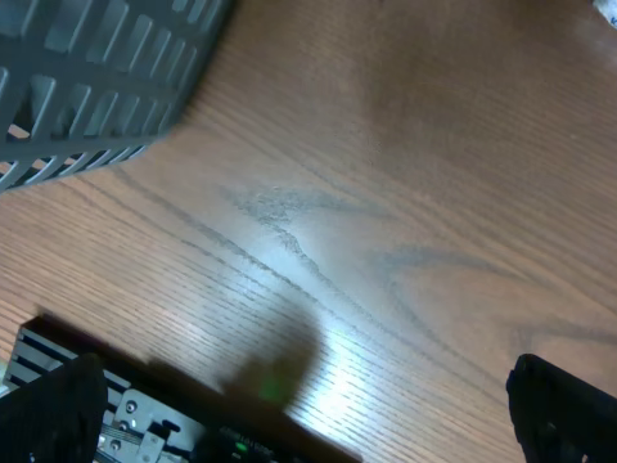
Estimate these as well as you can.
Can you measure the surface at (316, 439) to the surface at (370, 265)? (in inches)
6.1
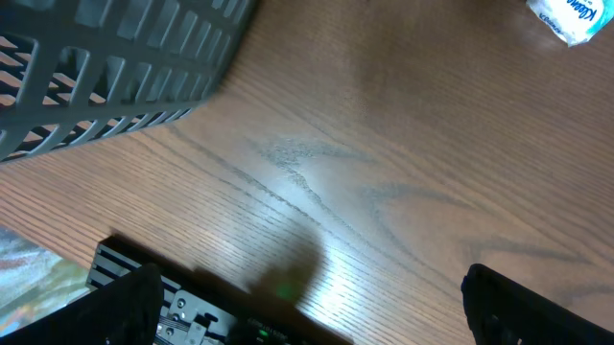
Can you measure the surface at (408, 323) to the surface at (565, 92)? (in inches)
10.4
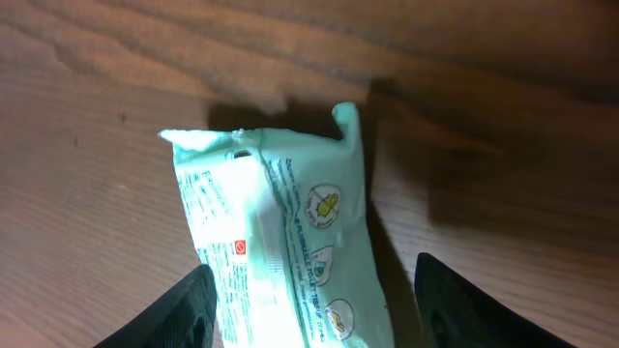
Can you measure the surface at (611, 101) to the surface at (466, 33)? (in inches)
1.8
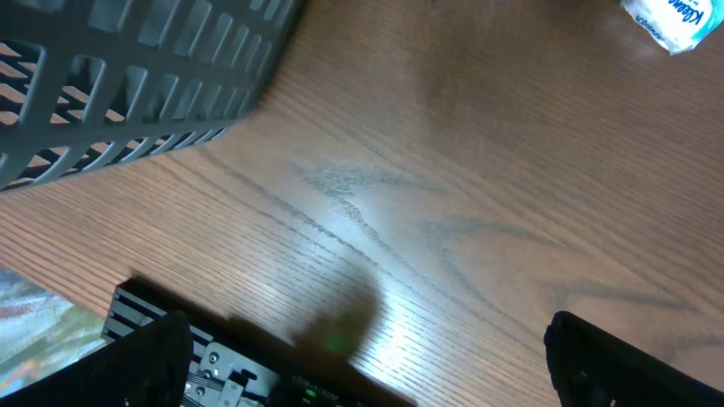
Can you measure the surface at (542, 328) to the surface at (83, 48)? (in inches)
13.7
